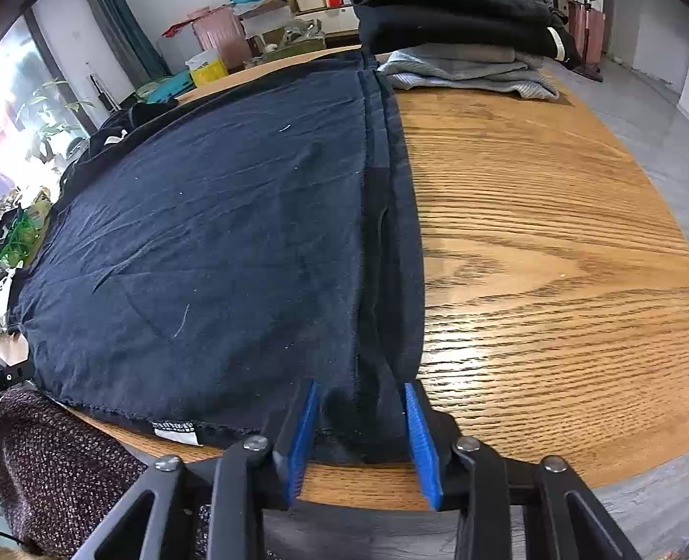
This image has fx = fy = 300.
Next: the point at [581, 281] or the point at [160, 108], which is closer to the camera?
The point at [581, 281].
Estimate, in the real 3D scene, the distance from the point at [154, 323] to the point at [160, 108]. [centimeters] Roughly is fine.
57cm.
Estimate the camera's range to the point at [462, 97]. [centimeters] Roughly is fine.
26cm.
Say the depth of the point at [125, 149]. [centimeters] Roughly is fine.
39cm.
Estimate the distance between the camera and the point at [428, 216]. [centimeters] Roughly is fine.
17cm.
